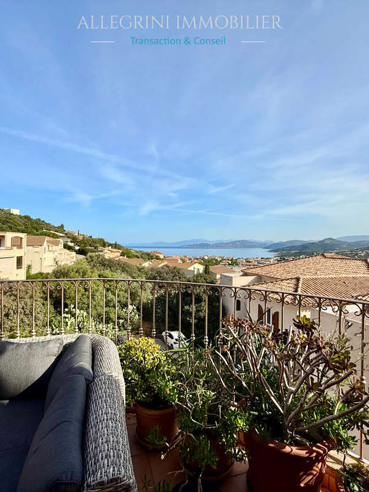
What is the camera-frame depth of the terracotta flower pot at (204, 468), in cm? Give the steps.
Edge pixels: (180, 461), (233, 461)
True size across the view: about 32.1 cm
Size in pixels = 233 - 180 = 53 px
Focal length: about 280 px
Depth = focal length * true size / size in pixels = 280 * 32.1 / 53 = 169.6 cm
